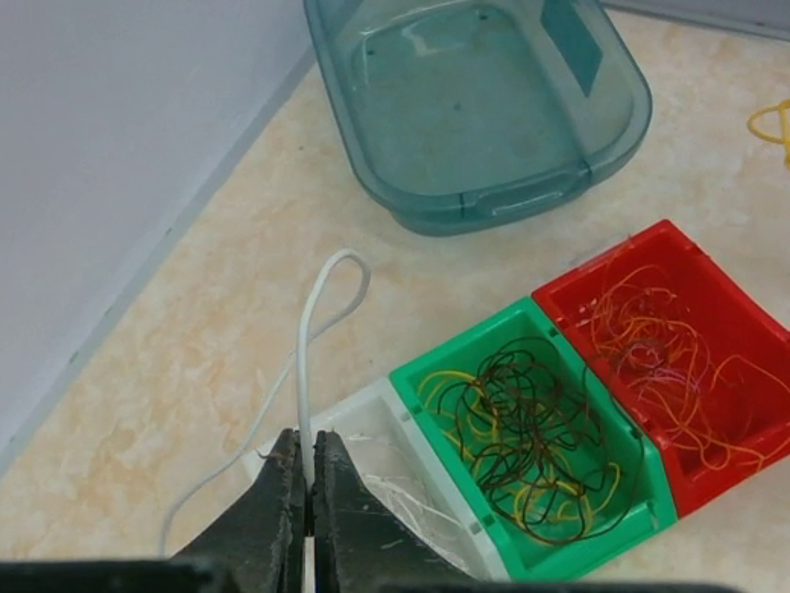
Question: Compared with the right side of the image, does the left side show less or more of the green plastic bin near (638, 517)?
Answer: less

Question: Would turning the camera left swing it away from or toward the green plastic bin near (638, 517)?
Answer: away from

